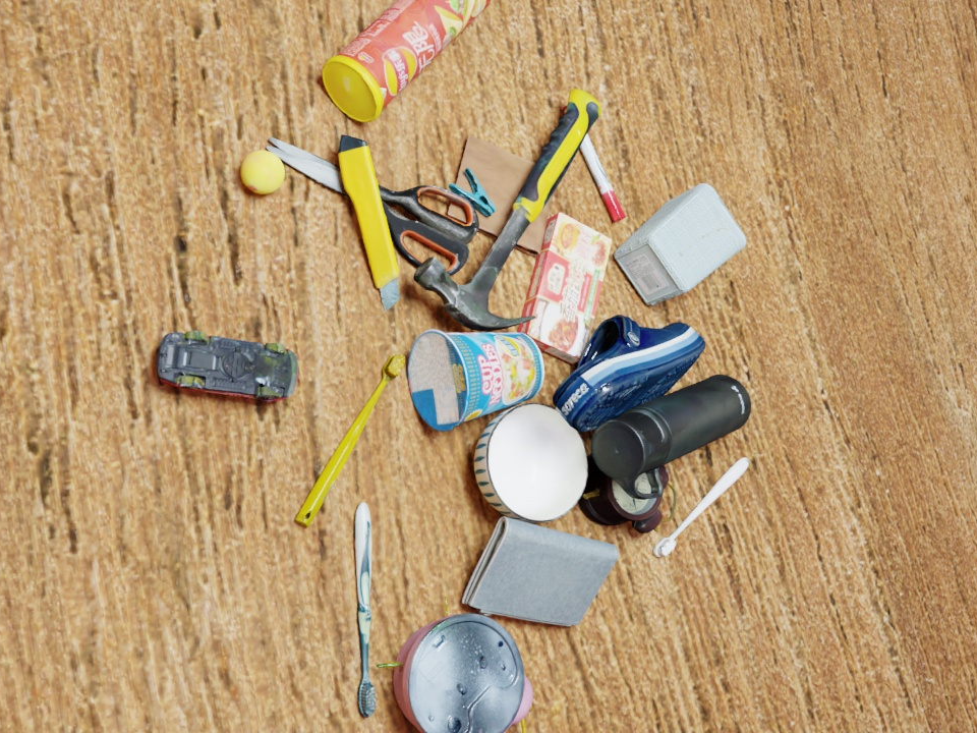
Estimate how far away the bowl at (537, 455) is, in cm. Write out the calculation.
Edges: (531, 403), (531, 522)
Physical size across the view ~ 11.8 cm
Size in the image = 522 - 403 = 119 px
Focal length ~ 930 px
Depth = focal length * physical size / size in the image = 930 * 11.8 / 119 = 92.2 cm
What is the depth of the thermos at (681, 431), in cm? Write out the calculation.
Edges: (597, 467), (745, 388)
Physical size across the view ~ 17.7 cm
Size in the image = sqrt((745 - 597)**2 + (467 - 388)**2) = 168 px
Depth = focal length * physical size / size in the image = 930 * 17.7 / 168 = 98.0 cm
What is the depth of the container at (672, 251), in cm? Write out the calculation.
Edges: (630, 282), (729, 210)
Physical size across the view ~ 14.0 cm
Size in the image = sqrt((729 - 630)**2 + (282 - 210)**2) = 122 px
Depth = focal length * physical size / size in the image = 930 * 14.0 / 122 = 106.7 cm
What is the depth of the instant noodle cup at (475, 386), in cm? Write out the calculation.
Edges: (407, 380), (543, 380)
Physical size across the view ~ 13.3 cm
Size in the image = 543 - 407 = 136 px
Depth = focal length * physical size / size in the image = 930 * 13.3 / 136 = 90.9 cm
